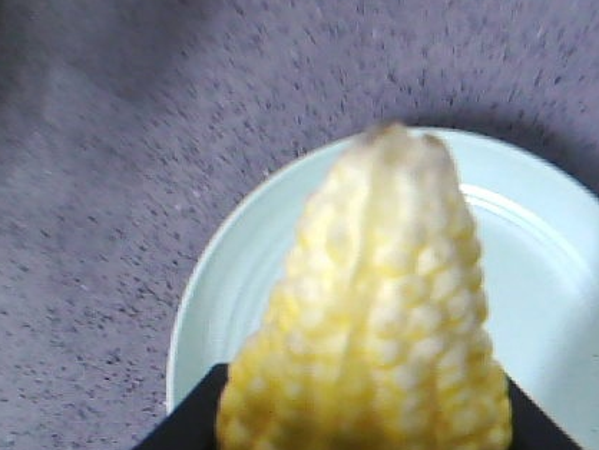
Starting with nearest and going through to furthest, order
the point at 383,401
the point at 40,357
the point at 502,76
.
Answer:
the point at 383,401, the point at 502,76, the point at 40,357

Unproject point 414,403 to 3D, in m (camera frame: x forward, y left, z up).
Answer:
(0.076, -0.013, -0.020)

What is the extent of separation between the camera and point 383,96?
305mm

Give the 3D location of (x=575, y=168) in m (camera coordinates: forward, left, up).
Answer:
(0.268, -0.107, 0.022)

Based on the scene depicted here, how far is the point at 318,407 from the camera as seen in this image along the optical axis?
0.076 meters

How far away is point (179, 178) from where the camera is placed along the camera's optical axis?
339 mm

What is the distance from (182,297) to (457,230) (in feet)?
0.847

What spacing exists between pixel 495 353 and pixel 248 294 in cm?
10.7

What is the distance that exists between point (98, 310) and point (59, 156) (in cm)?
8.2

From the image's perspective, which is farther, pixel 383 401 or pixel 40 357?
pixel 40 357

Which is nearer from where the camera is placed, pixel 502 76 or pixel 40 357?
pixel 502 76

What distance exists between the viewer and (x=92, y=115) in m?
0.365

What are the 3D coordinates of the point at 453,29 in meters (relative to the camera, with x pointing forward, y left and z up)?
(0.299, -0.066, 0.083)

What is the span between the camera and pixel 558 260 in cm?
25.6

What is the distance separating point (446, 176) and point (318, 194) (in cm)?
1.6

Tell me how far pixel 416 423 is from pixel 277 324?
19mm

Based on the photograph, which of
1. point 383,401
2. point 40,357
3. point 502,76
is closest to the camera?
point 383,401

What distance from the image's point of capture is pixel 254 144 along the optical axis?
1.072 feet

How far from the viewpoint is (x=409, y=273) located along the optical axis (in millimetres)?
73

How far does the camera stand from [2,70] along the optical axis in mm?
393

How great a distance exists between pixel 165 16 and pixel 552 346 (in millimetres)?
241

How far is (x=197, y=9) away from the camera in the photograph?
353mm

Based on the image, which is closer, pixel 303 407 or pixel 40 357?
pixel 303 407
